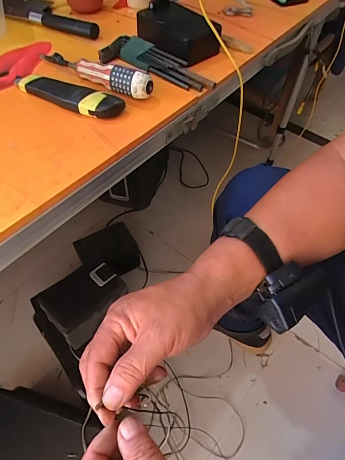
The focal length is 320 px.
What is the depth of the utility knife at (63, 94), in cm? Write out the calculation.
Edge pixels: (15, 79), (122, 112)
Real size across the view ≈ 14.1 cm
Size in pixels = √((122 - 15)² + (112 - 79)²) = 112 px
Depth = focal length × real size / size in pixels = 320 × 14.1 / 112 = 40.3 cm
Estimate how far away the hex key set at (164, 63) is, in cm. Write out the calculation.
Edge pixels: (100, 49), (215, 86)
Real size across the view ≈ 17.1 cm
Size in pixels = √((215 - 100)² + (86 - 49)²) = 121 px
Depth = focal length × real size / size in pixels = 320 × 17.1 / 121 = 45.2 cm
